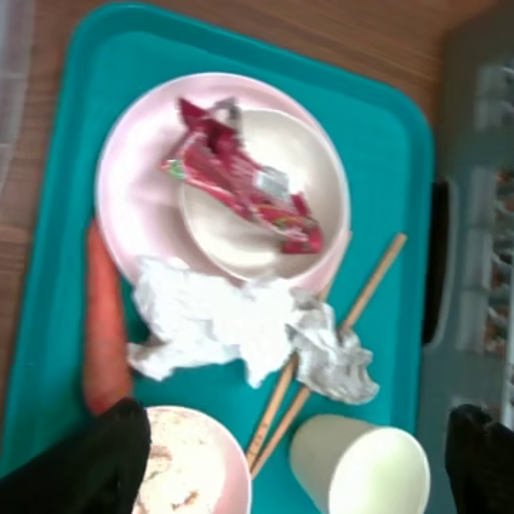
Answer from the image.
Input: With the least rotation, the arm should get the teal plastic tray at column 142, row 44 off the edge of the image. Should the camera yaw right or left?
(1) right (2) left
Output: (1)
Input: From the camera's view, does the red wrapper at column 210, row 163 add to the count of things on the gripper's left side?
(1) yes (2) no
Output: (1)
